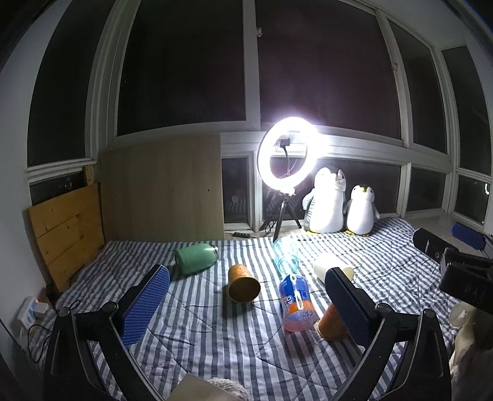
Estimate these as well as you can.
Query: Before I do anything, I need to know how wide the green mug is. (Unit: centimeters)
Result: 7.5cm
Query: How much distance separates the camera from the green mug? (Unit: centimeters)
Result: 50.7cm
